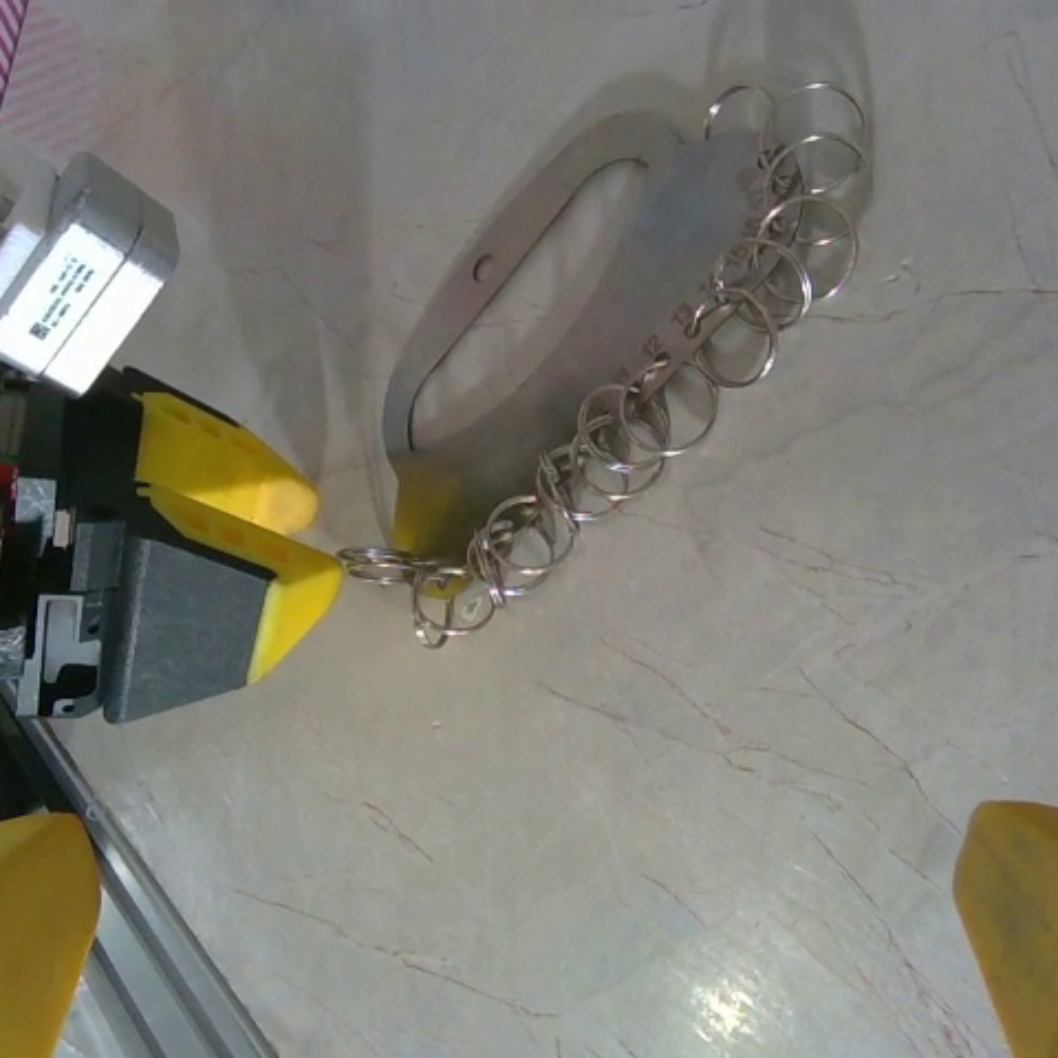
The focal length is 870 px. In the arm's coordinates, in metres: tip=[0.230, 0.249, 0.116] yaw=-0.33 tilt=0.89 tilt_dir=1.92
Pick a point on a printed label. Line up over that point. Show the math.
Printed label: at (82, 276)
Spot straight below the gripper: (846, 783)
Gap right in the image ≈ -0.114 m
Gap up in the image ≈ 0.105 m
Image right, in the arm's axes = (cos(yaw), sin(yaw)) = (cos(-0.33), sin(-0.33)) = (0.946, -0.324)
Image up, in the arm's axes = (-sin(yaw), cos(yaw)) = (0.324, 0.946)
Move = gap right × image right + gap up × image up = -0.114 × (0.946, -0.324) + 0.105 × (0.324, 0.946) = (-0.074, 0.136) m
New position = tip + move = (0.230, 0.249) + (-0.074, 0.136) = (0.156, 0.385) m
Length of the move = √((-0.074)² + 0.136²) = 0.155 m
Lined up already (within 0.02 m)? 0.155 ≥ 0.02, so no
